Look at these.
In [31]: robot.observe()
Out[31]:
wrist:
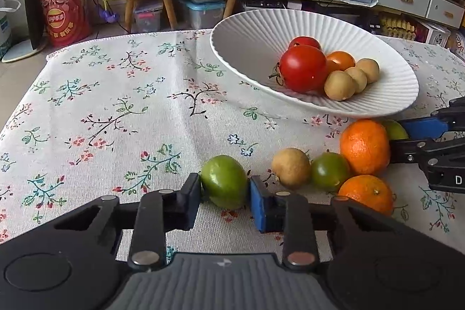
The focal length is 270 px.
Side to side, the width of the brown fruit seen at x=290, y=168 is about 23 mm.
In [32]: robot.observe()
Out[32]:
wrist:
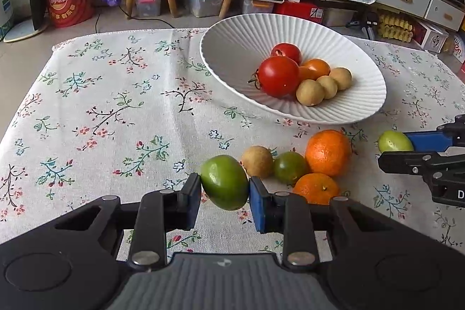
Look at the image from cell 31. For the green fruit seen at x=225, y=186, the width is 25 mm.
